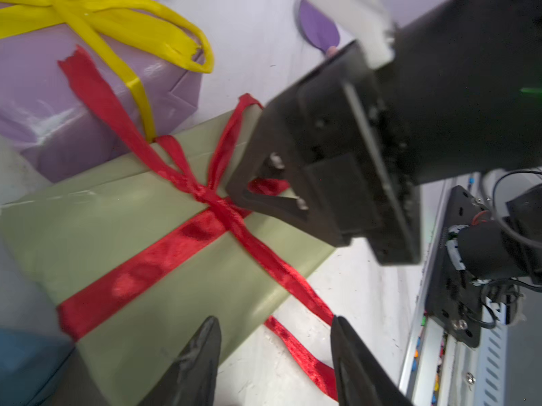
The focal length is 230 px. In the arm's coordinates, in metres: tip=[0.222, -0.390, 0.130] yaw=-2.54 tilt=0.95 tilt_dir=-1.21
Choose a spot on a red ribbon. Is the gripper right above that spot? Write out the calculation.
Red ribbon: at (103, 298)
Spot straight below the gripper: (254, 325)
Offset right in the image ≈ -0.079 m
Offset up in the image ≈ 0.012 m
Image right, in the arm's axes = (cos(yaw), sin(yaw)) = (cos(-2.54), sin(-2.54)) = (-0.824, -0.566)
Image up, in the arm's axes = (-sin(yaw), cos(yaw)) = (0.566, -0.824)
Move = offset right × image right + offset up × image up = -0.079 × (-0.824, -0.566) + 0.012 × (0.566, -0.824) = (0.072, 0.035) m
Goal = tip + move = (0.222, -0.390) + (0.072, 0.035) = (0.294, -0.355) m
Distance to move = √(0.072² + 0.035²) = 0.080 m
Lined up (within 0.02 m)? 0.080 ≥ 0.02, so no
